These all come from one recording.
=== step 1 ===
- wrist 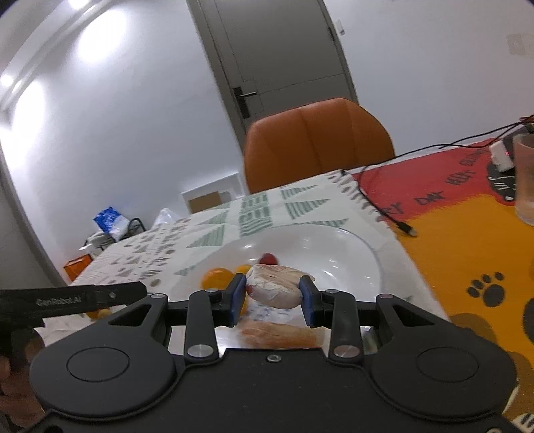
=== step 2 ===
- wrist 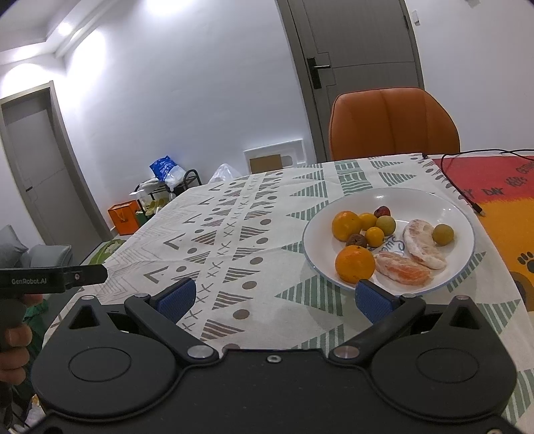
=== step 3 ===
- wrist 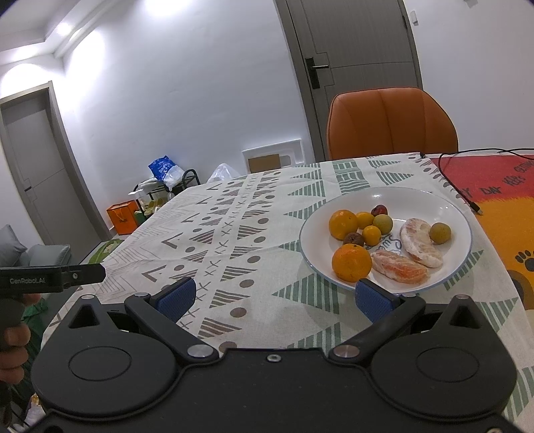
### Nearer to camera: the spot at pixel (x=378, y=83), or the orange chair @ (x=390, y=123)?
Closer: the orange chair @ (x=390, y=123)

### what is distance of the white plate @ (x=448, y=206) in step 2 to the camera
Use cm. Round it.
Roughly 26cm.

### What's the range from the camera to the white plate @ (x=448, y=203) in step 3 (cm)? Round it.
The white plate @ (x=448, y=203) in step 3 sits about 26cm away.

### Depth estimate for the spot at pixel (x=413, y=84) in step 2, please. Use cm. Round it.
133cm.

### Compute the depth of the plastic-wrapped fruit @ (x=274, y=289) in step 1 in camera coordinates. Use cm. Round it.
It's 12cm away.

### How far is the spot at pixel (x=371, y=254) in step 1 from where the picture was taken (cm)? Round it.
It's 19cm away.

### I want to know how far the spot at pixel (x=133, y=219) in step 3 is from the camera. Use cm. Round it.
222cm from the camera.

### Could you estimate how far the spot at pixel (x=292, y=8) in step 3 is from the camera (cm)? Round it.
Roughly 122cm.

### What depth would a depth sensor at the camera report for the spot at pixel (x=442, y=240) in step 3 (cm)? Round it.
Its depth is about 24cm.

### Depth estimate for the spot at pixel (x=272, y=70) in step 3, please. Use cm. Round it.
The depth is 150cm.

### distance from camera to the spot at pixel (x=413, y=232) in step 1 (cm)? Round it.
Approximately 26cm.

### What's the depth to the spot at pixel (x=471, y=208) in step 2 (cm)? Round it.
The depth is 27cm.

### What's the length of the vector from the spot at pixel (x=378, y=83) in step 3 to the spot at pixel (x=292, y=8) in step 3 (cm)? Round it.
About 79cm.

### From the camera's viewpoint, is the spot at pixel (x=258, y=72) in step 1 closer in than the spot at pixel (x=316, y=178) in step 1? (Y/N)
N

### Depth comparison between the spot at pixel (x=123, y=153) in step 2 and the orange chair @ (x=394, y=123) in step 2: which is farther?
The spot at pixel (x=123, y=153) in step 2, I'd say.

